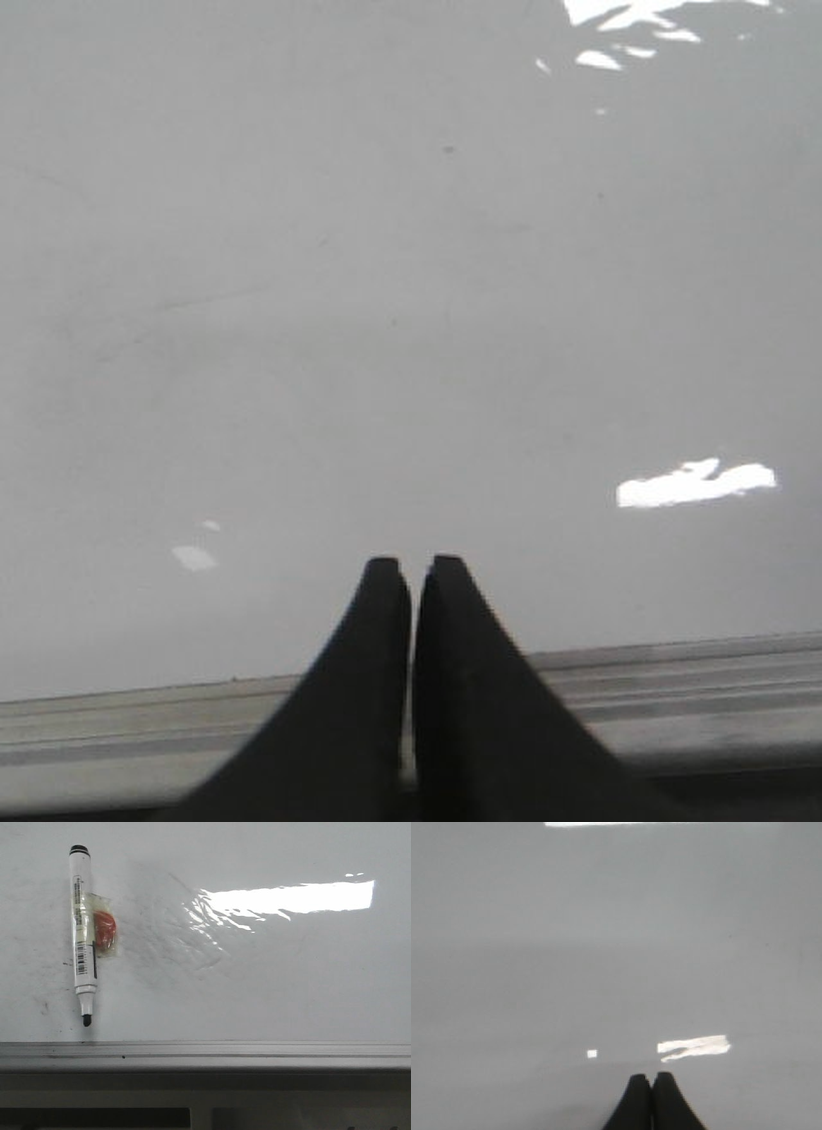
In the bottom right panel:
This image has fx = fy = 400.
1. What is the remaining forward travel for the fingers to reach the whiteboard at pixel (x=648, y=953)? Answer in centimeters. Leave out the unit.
4.8
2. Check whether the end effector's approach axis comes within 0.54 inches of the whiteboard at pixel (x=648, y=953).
no
